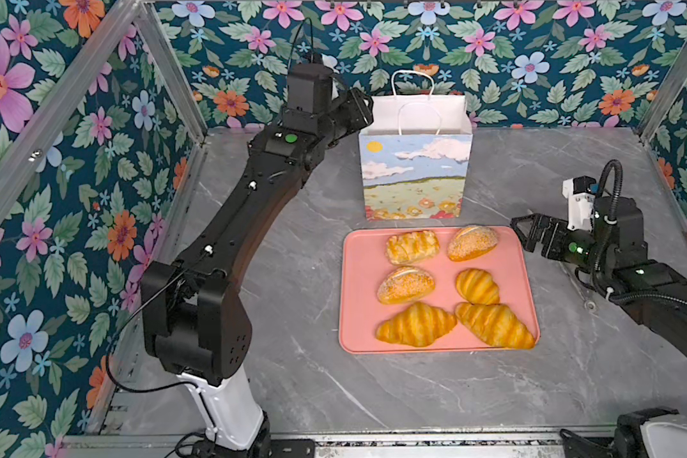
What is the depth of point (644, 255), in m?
0.664
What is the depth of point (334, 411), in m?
0.816
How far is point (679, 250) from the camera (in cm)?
101.5
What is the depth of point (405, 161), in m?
0.909
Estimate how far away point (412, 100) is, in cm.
92.7
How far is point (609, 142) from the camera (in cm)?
121.2
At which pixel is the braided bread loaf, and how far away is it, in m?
(403, 248), 0.963 m
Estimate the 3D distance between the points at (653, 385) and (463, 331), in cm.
34.6
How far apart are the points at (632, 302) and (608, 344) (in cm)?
32.0
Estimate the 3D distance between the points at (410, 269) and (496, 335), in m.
0.202
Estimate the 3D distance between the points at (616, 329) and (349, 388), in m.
0.519
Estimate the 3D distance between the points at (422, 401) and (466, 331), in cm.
14.9
